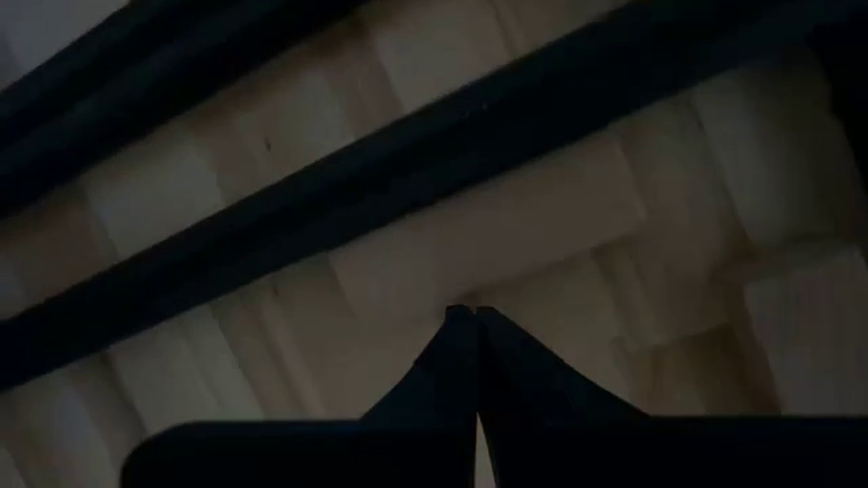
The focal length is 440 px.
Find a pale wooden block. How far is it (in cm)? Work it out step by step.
Location: (562, 205)
Opposite edges: (347, 296), (629, 176)
Span in pixels = √((629 - 347)² + (296 - 176)²) = 306 px
Real span ≈ 7.5 cm
Distance = focal length · real span / span in pixels = 440 · 7.5 / 306 = 10.8 cm
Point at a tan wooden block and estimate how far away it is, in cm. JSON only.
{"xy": [152, 190], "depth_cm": 13.8}
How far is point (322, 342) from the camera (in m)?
0.138
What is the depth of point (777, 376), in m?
0.100
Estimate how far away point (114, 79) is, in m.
0.112
